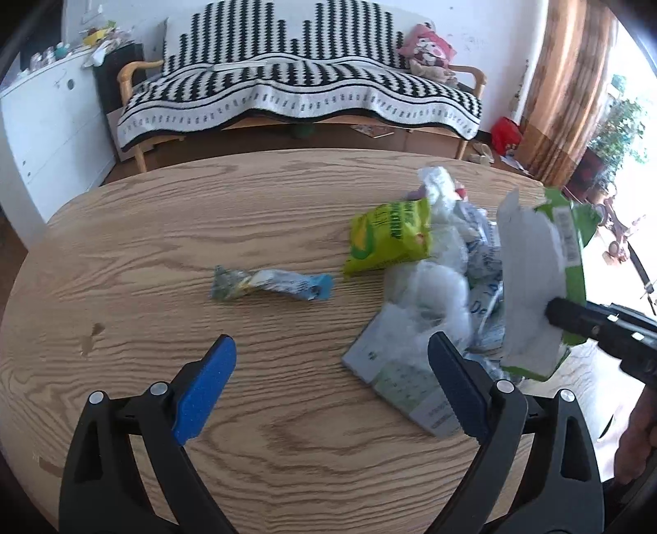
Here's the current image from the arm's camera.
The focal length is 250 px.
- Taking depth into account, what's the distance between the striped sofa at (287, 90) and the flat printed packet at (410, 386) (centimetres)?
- I'd say 96.2 centimetres.
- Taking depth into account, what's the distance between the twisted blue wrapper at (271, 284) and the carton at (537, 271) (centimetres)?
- I'd say 19.1 centimetres.
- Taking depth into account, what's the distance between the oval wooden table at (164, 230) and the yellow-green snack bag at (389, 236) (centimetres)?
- I'd say 24.5 centimetres.
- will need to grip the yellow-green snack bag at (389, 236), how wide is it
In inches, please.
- Around 2.9 inches, I'd say.
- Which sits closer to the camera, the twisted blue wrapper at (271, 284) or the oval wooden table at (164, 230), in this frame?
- It's the twisted blue wrapper.
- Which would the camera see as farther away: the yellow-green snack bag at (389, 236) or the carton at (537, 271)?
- It's the yellow-green snack bag.
